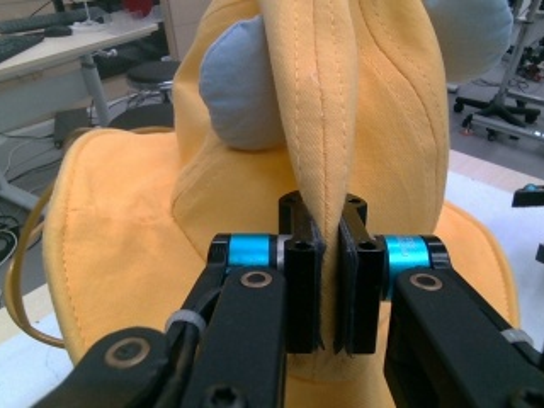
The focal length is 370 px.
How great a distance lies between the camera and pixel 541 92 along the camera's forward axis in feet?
8.381

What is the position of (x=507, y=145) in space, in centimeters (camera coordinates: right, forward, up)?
(130.6, 199.1, 32.5)

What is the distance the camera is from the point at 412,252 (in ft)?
0.270

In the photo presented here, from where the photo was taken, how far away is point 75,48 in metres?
1.295

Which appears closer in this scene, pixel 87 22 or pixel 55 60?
pixel 55 60

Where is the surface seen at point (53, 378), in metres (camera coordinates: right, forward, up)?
(-0.210, 0.359, -0.168)

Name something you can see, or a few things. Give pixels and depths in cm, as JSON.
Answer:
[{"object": "yellow hat", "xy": [330, 135], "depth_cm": 9.9}]

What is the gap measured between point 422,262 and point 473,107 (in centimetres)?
266.6

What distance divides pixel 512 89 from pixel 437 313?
10.027 feet

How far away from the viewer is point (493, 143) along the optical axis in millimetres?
2018

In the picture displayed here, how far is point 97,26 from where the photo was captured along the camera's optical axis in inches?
60.17

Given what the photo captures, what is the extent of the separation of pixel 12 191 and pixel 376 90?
182.6 cm

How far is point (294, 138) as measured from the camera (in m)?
0.098

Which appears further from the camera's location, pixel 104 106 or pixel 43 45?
pixel 104 106

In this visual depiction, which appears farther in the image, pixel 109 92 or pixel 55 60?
pixel 109 92

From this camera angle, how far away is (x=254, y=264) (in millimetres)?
84

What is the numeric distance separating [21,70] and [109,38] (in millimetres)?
352

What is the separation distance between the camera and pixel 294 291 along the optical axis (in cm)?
8.3
